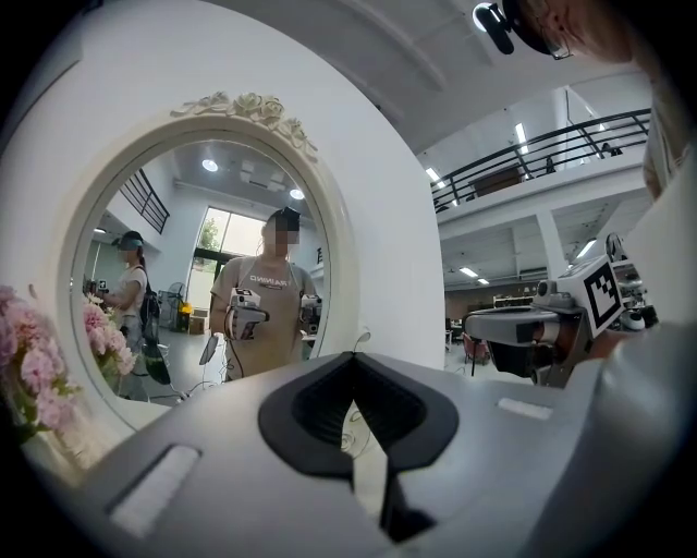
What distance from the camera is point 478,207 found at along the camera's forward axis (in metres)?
2.016

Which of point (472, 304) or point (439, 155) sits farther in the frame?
point (472, 304)

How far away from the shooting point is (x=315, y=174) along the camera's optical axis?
10.91 inches

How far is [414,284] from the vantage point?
0.534 meters

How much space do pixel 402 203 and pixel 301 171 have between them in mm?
400

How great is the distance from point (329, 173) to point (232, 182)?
183 millimetres

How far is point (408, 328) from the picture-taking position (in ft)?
1.585

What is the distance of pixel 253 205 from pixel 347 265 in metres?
0.203

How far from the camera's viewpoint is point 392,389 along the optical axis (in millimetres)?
64

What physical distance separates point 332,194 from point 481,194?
3269mm

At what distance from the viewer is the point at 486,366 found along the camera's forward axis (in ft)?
10.046

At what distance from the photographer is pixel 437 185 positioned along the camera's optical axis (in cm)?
289.7

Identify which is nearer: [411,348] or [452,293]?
[411,348]

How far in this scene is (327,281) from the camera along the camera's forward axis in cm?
29.2

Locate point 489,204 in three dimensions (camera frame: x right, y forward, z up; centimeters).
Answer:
(200.9, 188.0, 105.2)

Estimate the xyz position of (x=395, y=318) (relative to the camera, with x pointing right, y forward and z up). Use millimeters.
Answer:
(122, 440, -118)

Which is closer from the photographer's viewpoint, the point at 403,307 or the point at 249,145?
the point at 249,145
